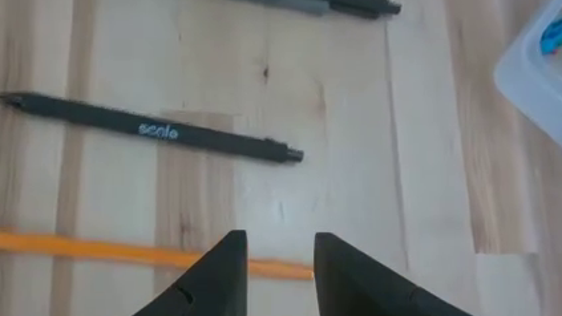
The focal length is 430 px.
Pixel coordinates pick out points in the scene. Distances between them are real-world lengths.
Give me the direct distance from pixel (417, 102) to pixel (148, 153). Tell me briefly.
My estimate is 15.8 cm.
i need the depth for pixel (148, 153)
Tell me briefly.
About 20.3 cm from the camera.
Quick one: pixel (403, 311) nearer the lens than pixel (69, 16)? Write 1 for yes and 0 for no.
1
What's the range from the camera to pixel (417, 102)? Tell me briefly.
About 26.2 cm from the camera.
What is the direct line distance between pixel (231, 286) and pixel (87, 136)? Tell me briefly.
15.2 cm
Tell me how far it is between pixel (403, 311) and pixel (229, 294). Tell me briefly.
I'd say 2.7 cm.
